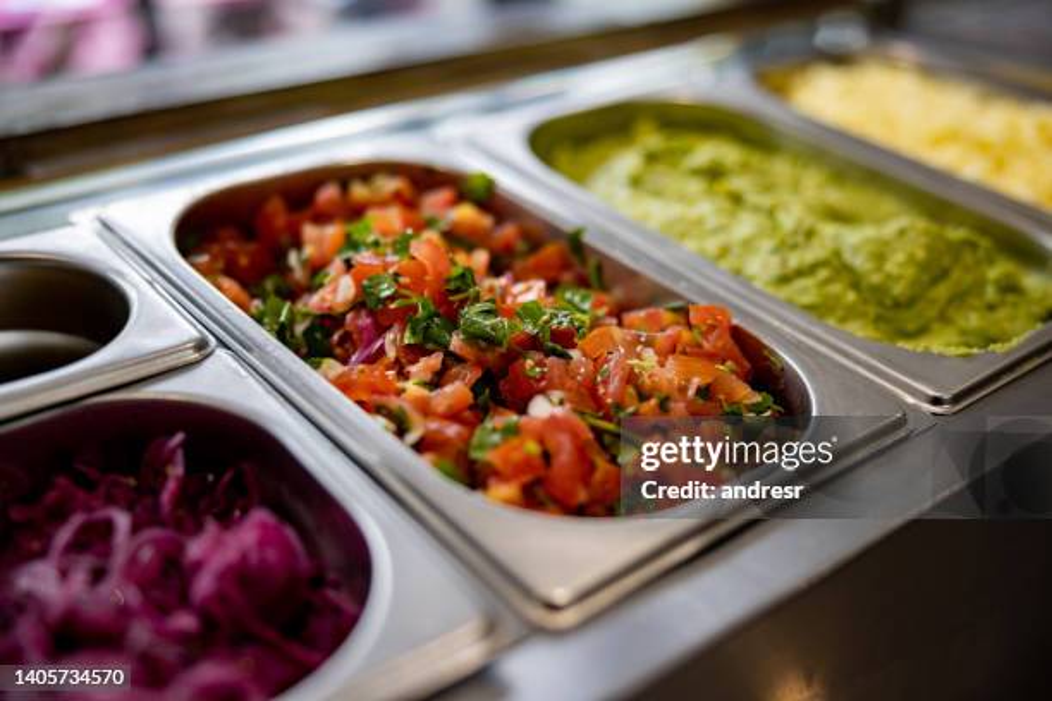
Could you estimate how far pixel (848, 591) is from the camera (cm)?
46.1 cm.
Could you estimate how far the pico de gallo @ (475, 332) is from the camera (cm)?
54.6 cm.
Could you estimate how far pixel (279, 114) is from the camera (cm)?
74.2 cm.
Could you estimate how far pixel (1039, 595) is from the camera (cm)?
53.0 cm.
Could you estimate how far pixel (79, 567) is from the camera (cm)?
44.8 cm.
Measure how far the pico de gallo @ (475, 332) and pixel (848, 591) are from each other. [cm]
16.7 cm.
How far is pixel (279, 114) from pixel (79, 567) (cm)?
34.7 cm.
